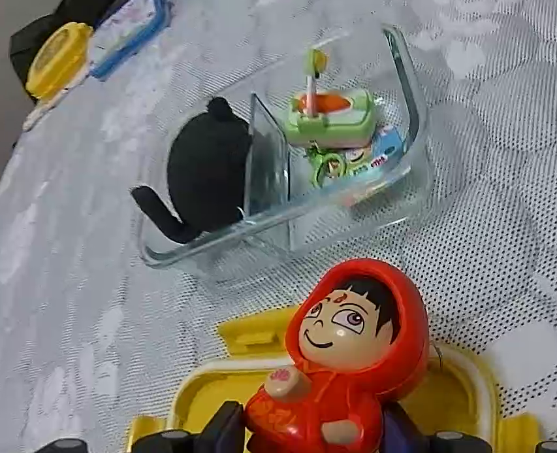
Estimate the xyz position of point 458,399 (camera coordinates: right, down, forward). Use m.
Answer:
(0.080, 0.075, 0.195)

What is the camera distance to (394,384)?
0.128 m

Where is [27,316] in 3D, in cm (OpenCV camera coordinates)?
(-26.8, 8.5, 46.1)

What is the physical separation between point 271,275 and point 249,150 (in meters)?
0.080

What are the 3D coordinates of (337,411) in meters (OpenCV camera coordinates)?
(0.015, 0.048, 0.119)

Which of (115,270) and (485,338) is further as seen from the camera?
(115,270)

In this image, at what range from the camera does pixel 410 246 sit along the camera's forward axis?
0.845ft

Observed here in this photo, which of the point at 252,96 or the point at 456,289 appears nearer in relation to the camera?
the point at 456,289

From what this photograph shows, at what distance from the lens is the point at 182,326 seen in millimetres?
321

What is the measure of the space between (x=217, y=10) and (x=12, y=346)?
476 millimetres

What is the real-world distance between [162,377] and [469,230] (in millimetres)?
212

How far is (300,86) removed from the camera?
39.0cm

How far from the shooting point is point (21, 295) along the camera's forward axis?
49.3 cm

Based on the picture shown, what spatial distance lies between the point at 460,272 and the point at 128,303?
0.823 feet

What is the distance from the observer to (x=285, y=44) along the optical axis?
1.475 ft

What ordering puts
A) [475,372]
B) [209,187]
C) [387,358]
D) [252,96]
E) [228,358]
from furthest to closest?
[252,96]
[209,187]
[228,358]
[475,372]
[387,358]

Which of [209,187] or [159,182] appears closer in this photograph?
[209,187]

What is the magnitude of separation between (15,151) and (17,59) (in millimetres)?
338

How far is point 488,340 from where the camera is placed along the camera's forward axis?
0.205 metres

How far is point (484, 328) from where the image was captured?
21.0 cm

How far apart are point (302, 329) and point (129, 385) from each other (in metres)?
0.225

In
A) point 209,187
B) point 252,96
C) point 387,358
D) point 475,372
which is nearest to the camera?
point 387,358

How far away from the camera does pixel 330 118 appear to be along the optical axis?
1.007 feet
